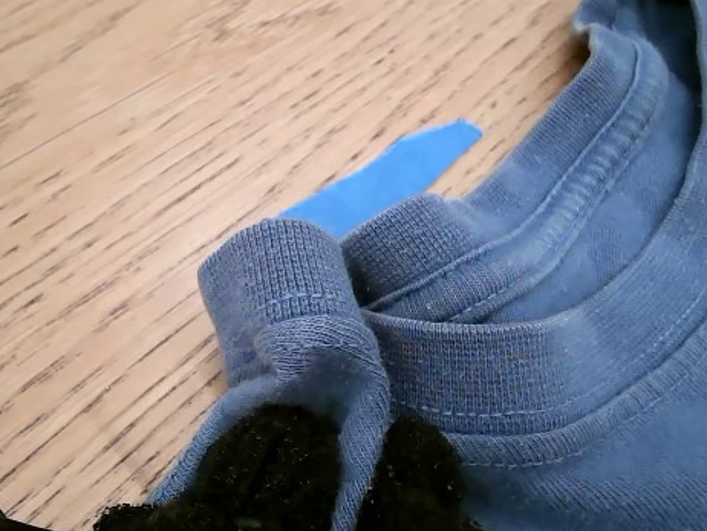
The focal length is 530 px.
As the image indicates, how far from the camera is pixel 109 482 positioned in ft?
0.287

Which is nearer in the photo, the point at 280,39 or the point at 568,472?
the point at 568,472

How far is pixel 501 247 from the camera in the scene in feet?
0.336

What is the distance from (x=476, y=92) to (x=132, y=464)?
0.118 m

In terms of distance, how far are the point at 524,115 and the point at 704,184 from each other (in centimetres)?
4.3

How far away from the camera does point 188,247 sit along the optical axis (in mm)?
111

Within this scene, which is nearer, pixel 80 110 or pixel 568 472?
pixel 568 472

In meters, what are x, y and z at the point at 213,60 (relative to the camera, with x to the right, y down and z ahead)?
(-0.038, -0.056, 0.141)

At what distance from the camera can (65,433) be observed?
3.56 inches

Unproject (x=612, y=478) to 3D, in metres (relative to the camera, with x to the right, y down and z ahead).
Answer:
(0.041, 0.034, 0.087)

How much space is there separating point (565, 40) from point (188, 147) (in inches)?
4.38

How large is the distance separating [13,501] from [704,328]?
0.408 ft

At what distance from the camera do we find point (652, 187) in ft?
0.392

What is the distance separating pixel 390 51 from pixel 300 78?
1.10 inches

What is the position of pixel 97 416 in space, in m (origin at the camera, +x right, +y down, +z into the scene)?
(-0.045, 0.027, 0.092)

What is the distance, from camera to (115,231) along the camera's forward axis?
11.1 cm

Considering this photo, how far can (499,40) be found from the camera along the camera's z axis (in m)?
0.153

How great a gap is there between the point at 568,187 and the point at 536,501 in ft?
0.211

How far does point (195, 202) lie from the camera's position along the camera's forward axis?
117 millimetres

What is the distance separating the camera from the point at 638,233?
114mm

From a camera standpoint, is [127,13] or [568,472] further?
[127,13]
